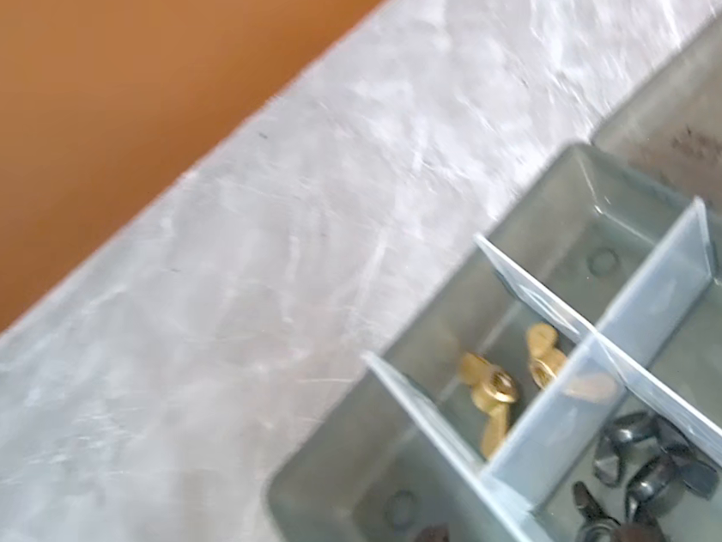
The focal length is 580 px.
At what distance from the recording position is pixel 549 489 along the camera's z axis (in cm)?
23.0

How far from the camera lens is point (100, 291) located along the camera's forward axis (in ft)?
1.649

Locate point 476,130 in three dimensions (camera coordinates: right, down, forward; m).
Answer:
(0.075, -0.085, 0.364)

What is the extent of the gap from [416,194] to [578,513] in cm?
20.5

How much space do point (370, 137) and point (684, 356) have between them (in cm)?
26.7

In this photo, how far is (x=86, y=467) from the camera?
1.345 ft

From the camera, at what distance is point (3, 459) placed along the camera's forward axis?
46.0 centimetres

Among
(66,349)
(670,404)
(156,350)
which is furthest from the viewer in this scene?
(66,349)

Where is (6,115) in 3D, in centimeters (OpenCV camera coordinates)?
(-24.8, -11.1, 51.0)

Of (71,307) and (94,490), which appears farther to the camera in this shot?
(71,307)

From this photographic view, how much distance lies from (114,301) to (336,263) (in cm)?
19.1

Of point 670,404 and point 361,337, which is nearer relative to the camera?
point 670,404

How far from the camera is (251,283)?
41.1cm

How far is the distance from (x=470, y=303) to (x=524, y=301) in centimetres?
3.0

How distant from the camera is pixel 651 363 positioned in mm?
230

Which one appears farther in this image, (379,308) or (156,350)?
(156,350)

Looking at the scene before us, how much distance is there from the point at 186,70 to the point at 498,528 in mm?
431

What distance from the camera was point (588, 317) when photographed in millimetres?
258

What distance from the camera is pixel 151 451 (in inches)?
15.17

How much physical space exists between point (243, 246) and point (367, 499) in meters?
0.207

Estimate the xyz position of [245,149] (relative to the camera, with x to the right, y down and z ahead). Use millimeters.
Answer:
(-85, -92, 498)

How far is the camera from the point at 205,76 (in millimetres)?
534

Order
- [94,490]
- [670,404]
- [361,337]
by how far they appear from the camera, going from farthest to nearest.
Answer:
[94,490] → [361,337] → [670,404]
